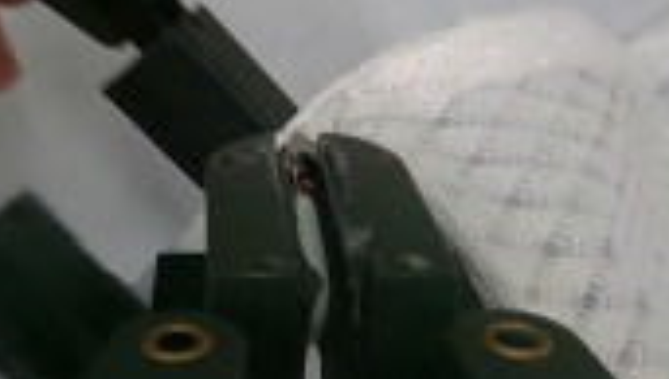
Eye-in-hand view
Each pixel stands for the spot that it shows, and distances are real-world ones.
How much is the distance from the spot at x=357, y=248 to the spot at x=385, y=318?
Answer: 0.3in
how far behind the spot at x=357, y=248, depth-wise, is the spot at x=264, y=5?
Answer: 5.4in
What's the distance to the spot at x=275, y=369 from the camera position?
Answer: 3.1in
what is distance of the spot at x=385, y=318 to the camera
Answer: 3.0in
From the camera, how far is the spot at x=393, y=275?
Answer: 3.0in
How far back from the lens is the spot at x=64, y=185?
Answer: 7.9in
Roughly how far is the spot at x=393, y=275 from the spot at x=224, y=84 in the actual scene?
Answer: 3.2in
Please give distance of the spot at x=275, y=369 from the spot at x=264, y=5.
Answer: 6.1in
